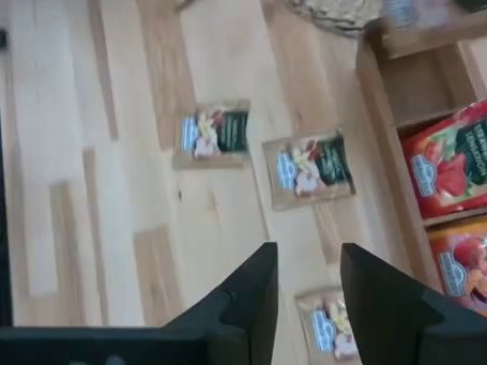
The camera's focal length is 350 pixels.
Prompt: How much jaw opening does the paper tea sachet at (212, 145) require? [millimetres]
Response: about 68 mm

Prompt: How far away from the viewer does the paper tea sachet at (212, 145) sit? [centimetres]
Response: about 34 cm

